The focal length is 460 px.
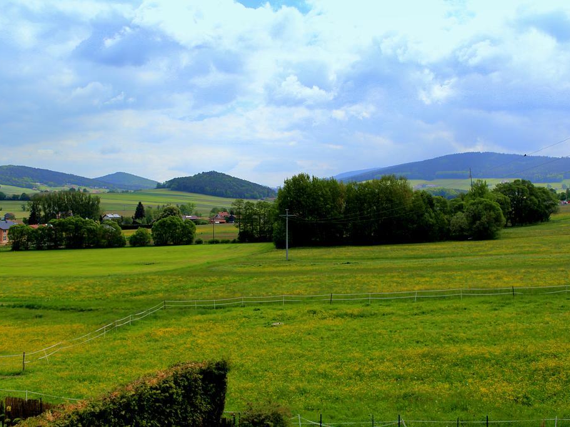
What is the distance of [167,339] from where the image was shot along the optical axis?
33991 mm

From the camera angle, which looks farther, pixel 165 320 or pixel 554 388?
pixel 165 320

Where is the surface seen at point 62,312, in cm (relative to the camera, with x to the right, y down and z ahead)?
(-2194, 977, 4572)

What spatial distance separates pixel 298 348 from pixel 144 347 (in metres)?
10.9

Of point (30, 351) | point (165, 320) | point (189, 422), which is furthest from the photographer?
point (165, 320)

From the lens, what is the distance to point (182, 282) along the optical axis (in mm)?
58853

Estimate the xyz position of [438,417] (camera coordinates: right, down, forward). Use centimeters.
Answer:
(666, 887, 1987)

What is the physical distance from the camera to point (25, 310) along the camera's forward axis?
154 ft

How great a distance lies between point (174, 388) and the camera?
17.4 meters

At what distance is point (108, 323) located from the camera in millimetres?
39980

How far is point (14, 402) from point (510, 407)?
2220 cm

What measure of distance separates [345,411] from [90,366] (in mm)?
16893

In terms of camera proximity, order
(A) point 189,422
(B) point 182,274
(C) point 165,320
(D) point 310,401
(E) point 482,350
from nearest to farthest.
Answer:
(A) point 189,422, (D) point 310,401, (E) point 482,350, (C) point 165,320, (B) point 182,274

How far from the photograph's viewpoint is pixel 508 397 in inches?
842

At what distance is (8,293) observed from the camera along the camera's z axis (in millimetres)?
55791

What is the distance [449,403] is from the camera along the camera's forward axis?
21.1 m

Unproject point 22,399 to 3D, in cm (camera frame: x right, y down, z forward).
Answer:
(-1166, 831, 2067)

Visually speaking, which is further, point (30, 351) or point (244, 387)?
point (30, 351)

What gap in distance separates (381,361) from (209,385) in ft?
39.5

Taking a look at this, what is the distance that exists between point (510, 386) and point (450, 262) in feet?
150

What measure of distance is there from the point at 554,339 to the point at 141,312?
32849 mm

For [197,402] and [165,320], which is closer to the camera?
[197,402]

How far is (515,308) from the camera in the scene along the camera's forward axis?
36714 millimetres
